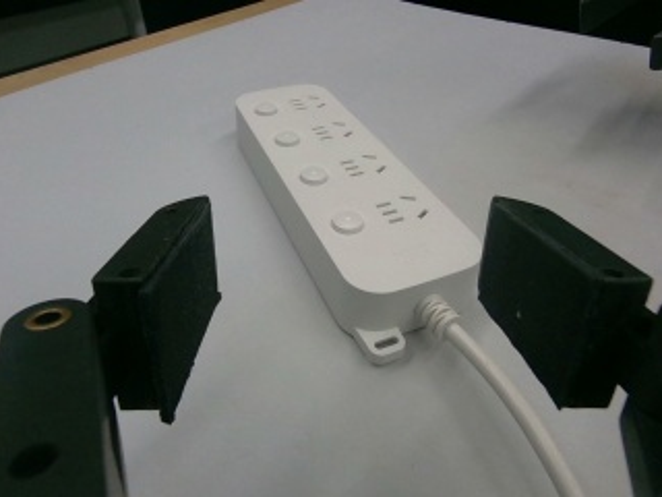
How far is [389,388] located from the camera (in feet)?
0.598

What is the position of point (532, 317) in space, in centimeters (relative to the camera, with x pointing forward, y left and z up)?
(9.1, -4.0, -1.4)

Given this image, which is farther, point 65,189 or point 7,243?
point 65,189

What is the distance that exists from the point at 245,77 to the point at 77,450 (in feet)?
1.345

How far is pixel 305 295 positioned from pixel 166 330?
0.140m

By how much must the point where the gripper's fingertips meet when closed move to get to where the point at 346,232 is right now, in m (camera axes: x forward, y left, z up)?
(0.097, -0.005, 0.002)

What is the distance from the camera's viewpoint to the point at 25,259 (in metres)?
0.232

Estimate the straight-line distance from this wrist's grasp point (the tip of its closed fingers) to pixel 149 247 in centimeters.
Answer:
4.4

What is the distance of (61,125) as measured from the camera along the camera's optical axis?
1.121ft

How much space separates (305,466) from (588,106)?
37.5 centimetres

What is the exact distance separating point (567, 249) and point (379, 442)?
111mm

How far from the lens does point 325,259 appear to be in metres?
0.199

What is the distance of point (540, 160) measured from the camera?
1.037 feet

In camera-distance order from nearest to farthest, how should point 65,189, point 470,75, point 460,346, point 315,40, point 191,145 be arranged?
point 460,346 → point 65,189 → point 191,145 → point 470,75 → point 315,40

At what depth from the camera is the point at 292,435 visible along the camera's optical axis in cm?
16.7

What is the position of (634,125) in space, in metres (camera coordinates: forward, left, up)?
(0.358, -0.239, 0.097)

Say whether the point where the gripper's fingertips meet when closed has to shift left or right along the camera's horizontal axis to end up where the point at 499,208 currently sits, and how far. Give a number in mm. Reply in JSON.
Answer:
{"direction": "right", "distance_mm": 36}

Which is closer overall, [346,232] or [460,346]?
[460,346]

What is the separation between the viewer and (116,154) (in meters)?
0.311

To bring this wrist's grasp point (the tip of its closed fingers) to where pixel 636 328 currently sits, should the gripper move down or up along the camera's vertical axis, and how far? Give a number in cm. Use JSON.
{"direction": "down", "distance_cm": 1.8}

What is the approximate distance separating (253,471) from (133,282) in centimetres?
11.2

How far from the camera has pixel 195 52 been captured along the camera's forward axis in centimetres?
46.1

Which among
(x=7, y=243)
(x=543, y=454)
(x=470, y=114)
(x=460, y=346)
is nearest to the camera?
(x=543, y=454)

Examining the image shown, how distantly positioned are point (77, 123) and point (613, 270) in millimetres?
377

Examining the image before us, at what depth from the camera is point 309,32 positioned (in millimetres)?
519

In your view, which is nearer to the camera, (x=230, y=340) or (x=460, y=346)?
(x=460, y=346)

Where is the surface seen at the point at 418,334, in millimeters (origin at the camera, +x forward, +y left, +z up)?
(202, -39, -38)
